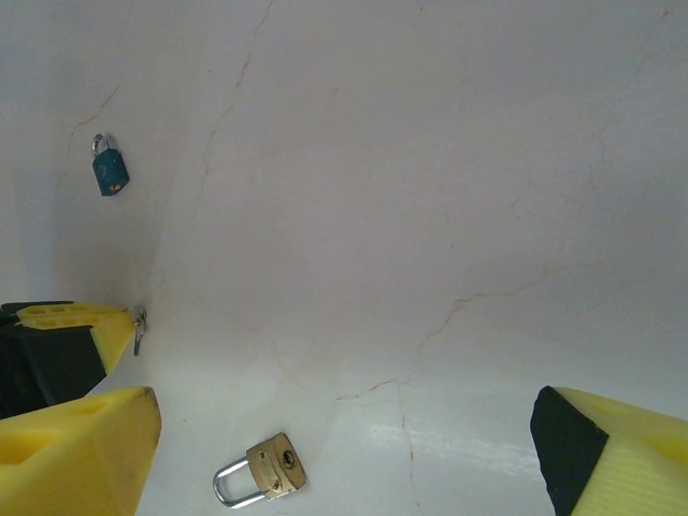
Query: From the camera's view, the brass padlock at <273, 462> is not on which side of the small blue padlock at <111, 172>: left or right?
Result: Left.
Query: Scanning the photo from the right edge inward, does the brass padlock at <273, 462> show up earlier than the small blue padlock at <111, 172>?
Result: Yes.
